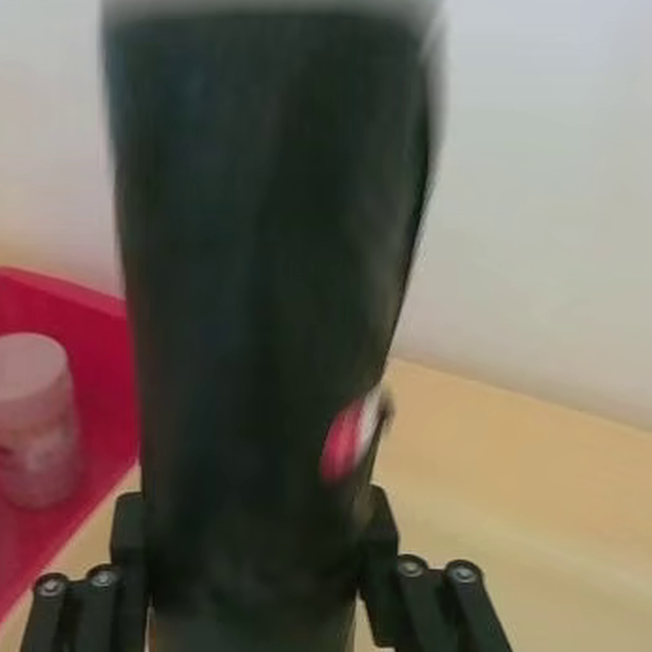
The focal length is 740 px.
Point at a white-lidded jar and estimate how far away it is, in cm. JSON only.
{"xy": [17, 379], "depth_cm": 35.0}
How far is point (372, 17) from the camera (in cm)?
9.0
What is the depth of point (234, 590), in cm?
14.1
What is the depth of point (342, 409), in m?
0.125
